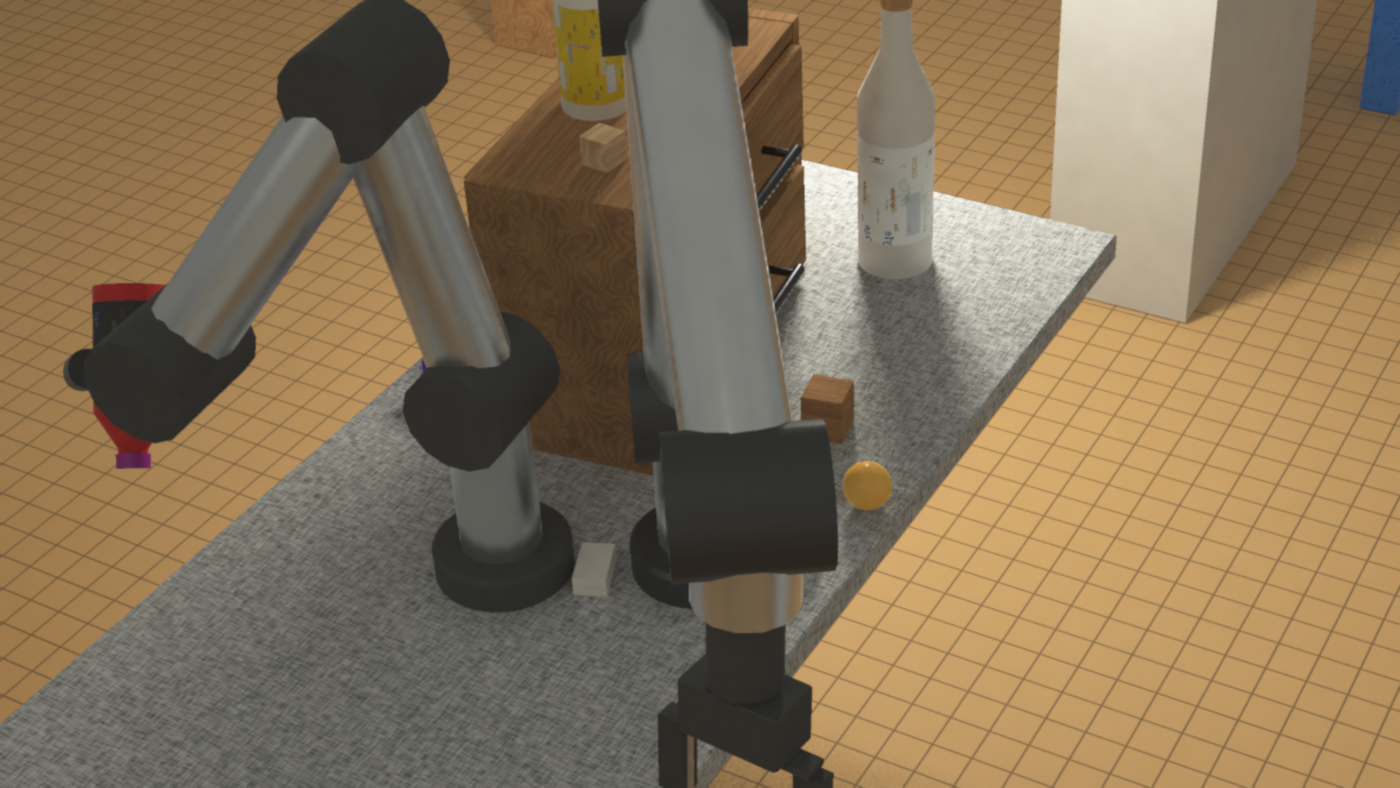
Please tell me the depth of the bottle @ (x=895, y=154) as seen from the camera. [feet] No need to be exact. 7
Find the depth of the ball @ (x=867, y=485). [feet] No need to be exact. 6
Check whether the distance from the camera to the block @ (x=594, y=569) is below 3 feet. No
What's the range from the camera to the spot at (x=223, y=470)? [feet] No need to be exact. 10
